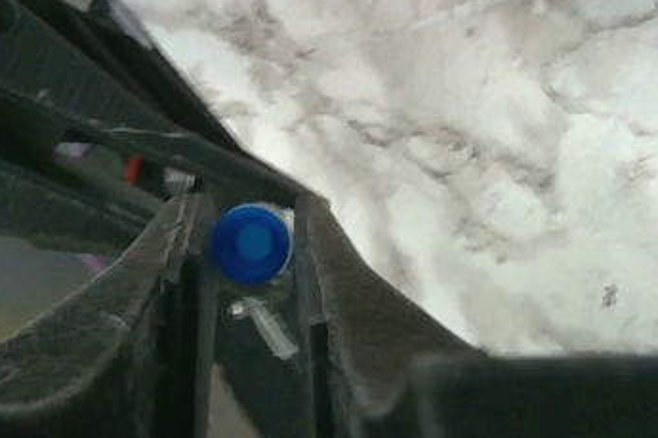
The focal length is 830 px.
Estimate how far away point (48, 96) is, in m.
0.163
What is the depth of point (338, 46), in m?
0.471
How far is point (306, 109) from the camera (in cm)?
48.7
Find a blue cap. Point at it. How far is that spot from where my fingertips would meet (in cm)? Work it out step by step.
Where the fingertips would meet: pixel (255, 209), depth ≈ 14.9 cm
Blue cap: pixel (248, 233), depth ≈ 13.5 cm
Forward = object depth − fingertip depth = 13.5 − 14.9 = -1.4 cm
Right of the fingertips ≈ -0.1 cm
Down from the fingertips ≈ 0.2 cm
Total distance = √(forward² + right² + down²) = √((-1.4)² + (-0.1)² + 0.2²) = 1.4 cm
